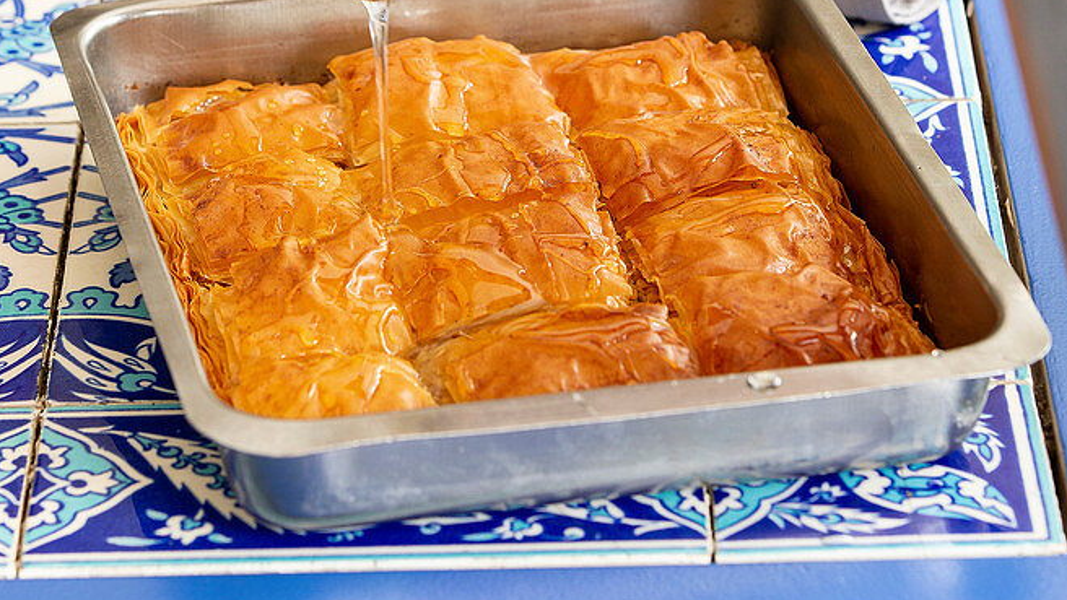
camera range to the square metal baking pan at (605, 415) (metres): 0.737
